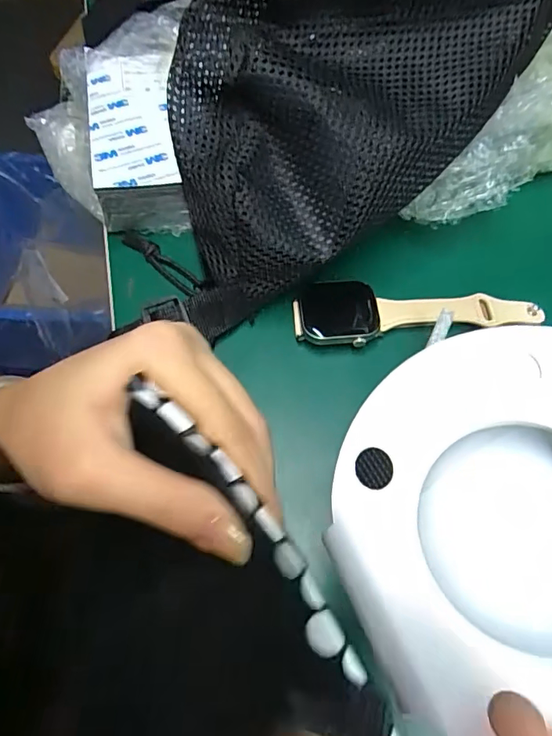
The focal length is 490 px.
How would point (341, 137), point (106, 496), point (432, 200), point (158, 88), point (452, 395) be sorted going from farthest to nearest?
point (158, 88) > point (432, 200) > point (341, 137) > point (106, 496) > point (452, 395)

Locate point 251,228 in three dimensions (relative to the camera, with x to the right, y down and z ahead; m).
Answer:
(-0.011, -0.064, 0.216)

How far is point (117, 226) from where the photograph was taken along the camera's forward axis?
285 millimetres

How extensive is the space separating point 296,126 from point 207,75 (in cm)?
4.4

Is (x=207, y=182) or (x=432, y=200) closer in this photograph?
(x=207, y=182)

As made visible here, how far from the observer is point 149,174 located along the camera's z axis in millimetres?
262

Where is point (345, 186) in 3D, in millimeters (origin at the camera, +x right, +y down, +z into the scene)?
(32, -84, 216)

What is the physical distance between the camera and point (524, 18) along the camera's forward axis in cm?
21.9

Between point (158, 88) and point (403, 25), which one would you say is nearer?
point (403, 25)

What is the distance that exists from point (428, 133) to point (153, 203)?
15.1 cm

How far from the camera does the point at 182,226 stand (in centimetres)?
29.1

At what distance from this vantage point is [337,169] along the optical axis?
0.694ft

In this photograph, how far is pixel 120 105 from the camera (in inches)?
11.35

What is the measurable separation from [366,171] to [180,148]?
8.6cm

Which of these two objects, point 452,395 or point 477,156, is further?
point 477,156

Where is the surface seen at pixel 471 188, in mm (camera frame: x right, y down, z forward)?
(107, -99, 255)

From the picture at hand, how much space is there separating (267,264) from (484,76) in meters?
0.139

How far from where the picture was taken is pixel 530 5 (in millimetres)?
218

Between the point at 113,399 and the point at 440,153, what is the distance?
19.0 centimetres

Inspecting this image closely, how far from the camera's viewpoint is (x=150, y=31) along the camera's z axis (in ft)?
0.996

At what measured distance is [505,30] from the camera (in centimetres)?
21.9

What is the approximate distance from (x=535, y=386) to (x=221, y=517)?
0.291 ft

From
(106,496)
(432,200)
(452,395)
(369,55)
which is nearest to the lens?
(452,395)
